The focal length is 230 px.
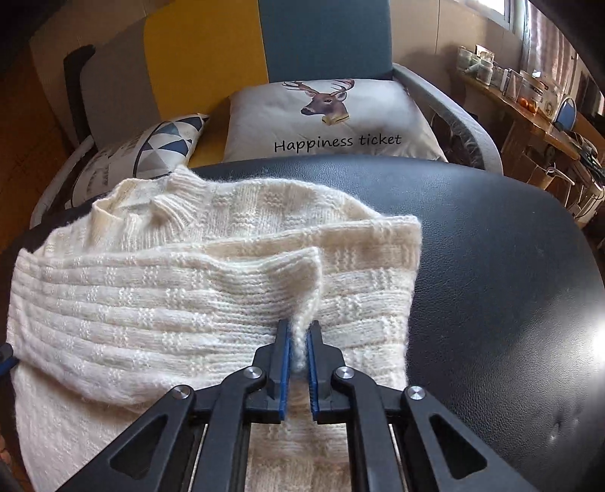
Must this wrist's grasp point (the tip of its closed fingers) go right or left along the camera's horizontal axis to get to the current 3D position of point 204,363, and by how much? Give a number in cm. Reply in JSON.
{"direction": "left", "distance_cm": 5.0}

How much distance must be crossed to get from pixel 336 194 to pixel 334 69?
0.61m

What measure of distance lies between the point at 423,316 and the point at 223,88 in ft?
2.47

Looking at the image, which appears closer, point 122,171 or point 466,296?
point 466,296

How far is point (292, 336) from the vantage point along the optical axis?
105mm

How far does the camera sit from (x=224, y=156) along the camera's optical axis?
480 millimetres

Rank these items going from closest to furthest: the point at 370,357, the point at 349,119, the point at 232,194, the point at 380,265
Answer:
the point at 370,357 < the point at 380,265 < the point at 232,194 < the point at 349,119

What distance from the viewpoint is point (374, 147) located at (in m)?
0.44

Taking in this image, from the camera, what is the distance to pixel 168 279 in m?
0.13

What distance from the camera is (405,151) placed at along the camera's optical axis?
0.43 metres

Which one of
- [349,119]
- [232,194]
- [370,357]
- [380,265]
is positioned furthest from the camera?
[349,119]

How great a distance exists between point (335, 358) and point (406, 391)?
32mm

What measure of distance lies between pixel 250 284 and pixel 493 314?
17.6cm

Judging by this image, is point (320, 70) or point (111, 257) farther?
point (320, 70)

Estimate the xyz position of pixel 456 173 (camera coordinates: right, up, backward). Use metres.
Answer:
(0.179, 0.103, -0.202)

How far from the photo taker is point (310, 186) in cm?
16.7

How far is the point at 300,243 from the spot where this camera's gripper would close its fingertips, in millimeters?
50

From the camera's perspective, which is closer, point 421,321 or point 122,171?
point 421,321

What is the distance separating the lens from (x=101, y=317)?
0.12 m

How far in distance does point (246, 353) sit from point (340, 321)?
0.170 feet

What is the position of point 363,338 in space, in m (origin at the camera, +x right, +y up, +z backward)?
(0.033, -0.037, -0.108)

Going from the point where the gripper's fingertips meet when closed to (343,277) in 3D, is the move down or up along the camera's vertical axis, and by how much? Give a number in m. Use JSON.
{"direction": "up", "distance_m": 0.029}

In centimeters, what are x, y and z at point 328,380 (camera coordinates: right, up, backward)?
(1.1, -4.1, -7.4)

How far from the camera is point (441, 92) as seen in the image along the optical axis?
14.43 inches

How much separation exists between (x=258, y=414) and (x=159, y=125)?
2.498 feet

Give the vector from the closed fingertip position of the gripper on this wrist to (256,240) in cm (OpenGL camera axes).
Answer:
(-2.6, 5.1, -1.4)

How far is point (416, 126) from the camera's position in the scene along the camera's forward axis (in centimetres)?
41.3
